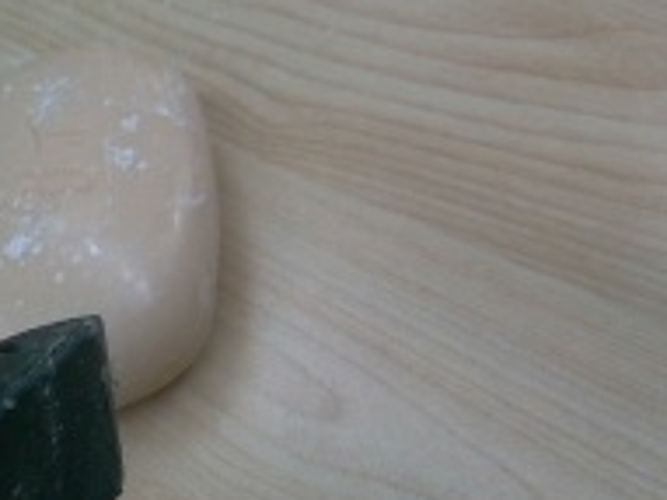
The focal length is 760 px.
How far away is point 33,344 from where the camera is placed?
8.5 centimetres

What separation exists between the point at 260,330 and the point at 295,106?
6.6 centimetres

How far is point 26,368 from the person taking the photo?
0.08 meters

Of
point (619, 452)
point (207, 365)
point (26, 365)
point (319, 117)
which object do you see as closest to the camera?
point (26, 365)

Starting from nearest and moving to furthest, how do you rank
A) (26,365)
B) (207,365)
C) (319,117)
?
(26,365)
(207,365)
(319,117)

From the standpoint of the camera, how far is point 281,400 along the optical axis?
0.15 m

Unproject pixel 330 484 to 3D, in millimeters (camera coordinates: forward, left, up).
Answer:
(137, 0, -43)

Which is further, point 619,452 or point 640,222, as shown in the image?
point 640,222

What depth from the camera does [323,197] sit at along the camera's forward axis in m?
0.18

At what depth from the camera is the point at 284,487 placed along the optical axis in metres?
0.14

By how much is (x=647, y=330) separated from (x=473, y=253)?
0.132 ft

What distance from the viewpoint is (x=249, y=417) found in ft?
0.48

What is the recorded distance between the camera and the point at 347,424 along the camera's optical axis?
14.4 centimetres

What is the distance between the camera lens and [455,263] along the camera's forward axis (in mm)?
162

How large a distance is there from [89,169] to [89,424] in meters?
0.08

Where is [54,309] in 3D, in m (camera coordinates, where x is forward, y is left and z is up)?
(0.138, 0.048, -0.011)

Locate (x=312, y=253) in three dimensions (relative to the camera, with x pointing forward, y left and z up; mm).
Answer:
(170, 4, -1)

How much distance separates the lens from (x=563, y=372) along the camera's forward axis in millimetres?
143

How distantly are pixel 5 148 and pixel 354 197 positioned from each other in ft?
0.24

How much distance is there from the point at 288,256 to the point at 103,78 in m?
0.05

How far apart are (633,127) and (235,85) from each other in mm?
102

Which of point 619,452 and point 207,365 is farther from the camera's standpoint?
point 207,365
